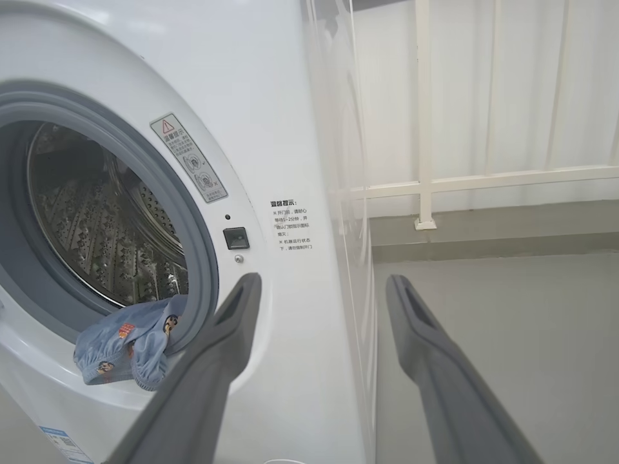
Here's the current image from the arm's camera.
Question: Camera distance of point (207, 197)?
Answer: Its depth is about 28.3 centimetres.

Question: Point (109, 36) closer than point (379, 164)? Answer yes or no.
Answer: yes

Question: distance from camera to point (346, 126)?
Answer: Approximately 34.3 centimetres.

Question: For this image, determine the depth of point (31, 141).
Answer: Point (31, 141) sits about 37.2 centimetres away.

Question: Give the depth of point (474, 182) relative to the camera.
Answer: Maybe 97.7 centimetres.

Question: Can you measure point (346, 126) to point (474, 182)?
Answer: About 79.3 centimetres, straight-line.

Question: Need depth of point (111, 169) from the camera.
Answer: Looks like 63.1 centimetres.

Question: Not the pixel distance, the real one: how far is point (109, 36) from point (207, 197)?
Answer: They're about 13.6 centimetres apart.

